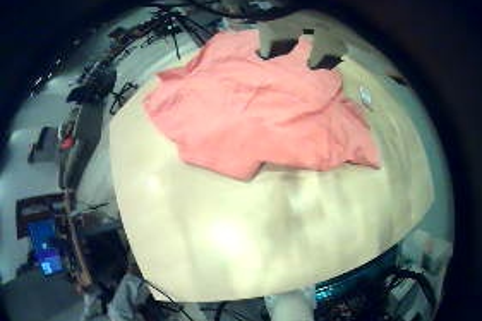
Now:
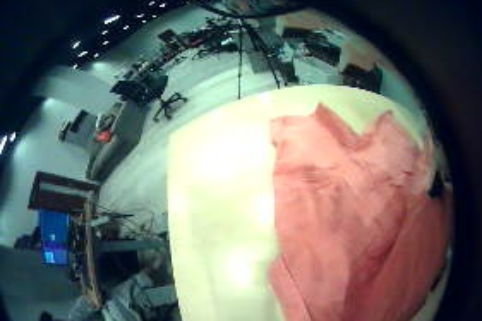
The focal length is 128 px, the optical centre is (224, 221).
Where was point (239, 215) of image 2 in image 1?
[142, 151]
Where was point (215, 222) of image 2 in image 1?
[132, 161]
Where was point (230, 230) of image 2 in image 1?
[139, 162]
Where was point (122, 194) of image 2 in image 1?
[96, 191]
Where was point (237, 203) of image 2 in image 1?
[141, 145]
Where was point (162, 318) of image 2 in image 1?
hidden
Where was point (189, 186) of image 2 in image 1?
[120, 148]
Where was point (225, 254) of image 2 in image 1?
[139, 178]
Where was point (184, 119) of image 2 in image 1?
[137, 104]
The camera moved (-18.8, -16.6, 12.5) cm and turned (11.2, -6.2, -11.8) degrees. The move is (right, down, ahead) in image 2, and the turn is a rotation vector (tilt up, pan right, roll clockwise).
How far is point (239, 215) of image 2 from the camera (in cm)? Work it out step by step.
In image 1: (142, 151)
Lens distortion: too large to triangulate
Estimated depth ~ 23.5 cm
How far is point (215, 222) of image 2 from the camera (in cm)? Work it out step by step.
In image 1: (132, 161)
Lens distortion: too large to triangulate
Estimated depth ~ 25.4 cm
